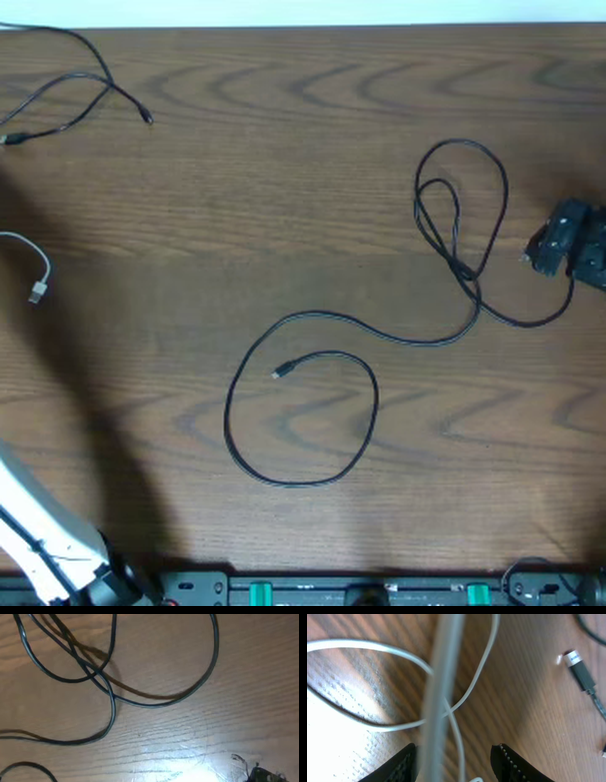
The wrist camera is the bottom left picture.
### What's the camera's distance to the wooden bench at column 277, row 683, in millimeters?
approximately 263 mm

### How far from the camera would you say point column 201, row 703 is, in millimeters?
approximately 279 mm

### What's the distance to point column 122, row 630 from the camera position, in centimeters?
approximately 28.4 cm

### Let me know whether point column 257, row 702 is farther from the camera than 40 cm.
no

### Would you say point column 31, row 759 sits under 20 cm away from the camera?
no

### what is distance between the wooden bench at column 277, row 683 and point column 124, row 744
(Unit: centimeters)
approximately 17.2 cm

